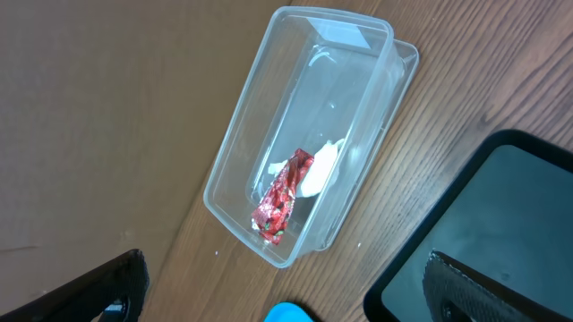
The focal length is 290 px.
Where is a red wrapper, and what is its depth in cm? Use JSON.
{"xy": [282, 201], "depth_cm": 41.0}
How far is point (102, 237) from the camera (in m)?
0.513
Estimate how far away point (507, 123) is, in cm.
32.2
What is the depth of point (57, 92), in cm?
36.0
